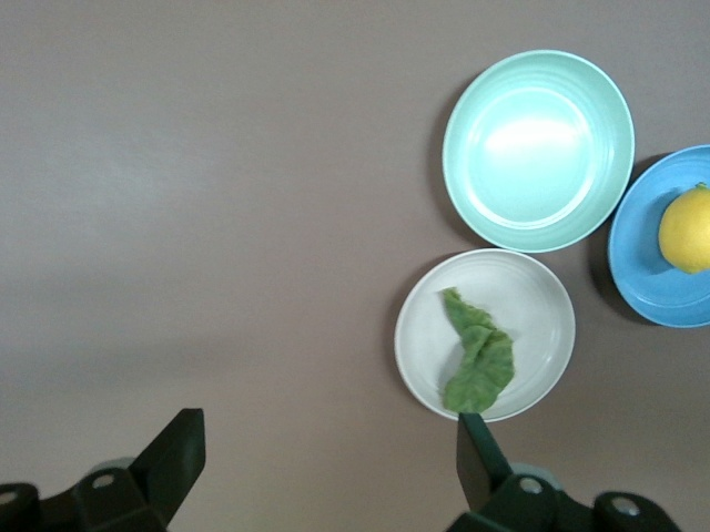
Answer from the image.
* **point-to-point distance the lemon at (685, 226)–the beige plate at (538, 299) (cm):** 16
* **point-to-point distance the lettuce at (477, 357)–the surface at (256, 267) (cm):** 26
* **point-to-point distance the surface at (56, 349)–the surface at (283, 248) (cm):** 27
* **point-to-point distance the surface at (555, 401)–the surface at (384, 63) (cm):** 43
